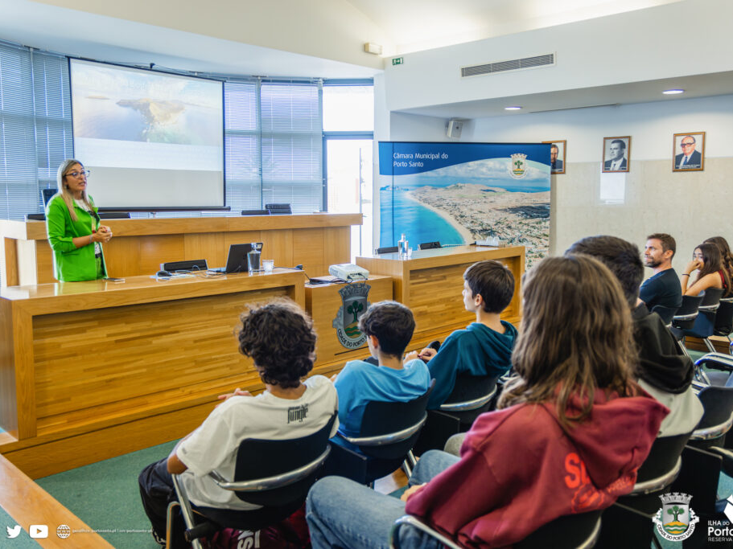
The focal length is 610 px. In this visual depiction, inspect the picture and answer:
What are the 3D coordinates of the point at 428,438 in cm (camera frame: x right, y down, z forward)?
(25, 66, 243)

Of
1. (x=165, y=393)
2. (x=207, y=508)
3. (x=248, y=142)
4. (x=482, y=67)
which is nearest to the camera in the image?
(x=207, y=508)

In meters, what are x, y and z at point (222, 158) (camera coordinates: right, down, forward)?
(-1.81, -1.46, 7.61)

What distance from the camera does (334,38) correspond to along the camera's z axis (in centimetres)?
722

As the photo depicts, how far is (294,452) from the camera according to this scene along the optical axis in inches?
68.3

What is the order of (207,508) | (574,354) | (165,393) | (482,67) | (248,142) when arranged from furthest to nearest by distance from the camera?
(248,142) → (482,67) → (165,393) → (207,508) → (574,354)

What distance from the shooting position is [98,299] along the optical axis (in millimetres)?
3144

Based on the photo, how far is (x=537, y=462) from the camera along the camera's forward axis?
3.78 feet

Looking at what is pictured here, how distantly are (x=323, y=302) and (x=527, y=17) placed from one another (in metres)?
4.47

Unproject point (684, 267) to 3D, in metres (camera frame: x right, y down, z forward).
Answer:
(3.66, -0.08, 6.97)

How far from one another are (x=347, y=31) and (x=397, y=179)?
1950 millimetres

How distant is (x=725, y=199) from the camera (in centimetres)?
657

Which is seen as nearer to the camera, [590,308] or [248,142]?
[590,308]

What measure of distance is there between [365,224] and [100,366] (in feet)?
19.4

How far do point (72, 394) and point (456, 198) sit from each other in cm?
536

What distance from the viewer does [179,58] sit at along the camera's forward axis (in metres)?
7.20

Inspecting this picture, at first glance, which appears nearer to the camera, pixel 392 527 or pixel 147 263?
pixel 392 527

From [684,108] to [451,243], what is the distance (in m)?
3.00

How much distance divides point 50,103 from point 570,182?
6306mm

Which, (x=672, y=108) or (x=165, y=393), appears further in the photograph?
(x=672, y=108)

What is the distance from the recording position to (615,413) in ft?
3.91

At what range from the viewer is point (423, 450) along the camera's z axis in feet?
8.21

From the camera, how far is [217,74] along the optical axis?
319 inches
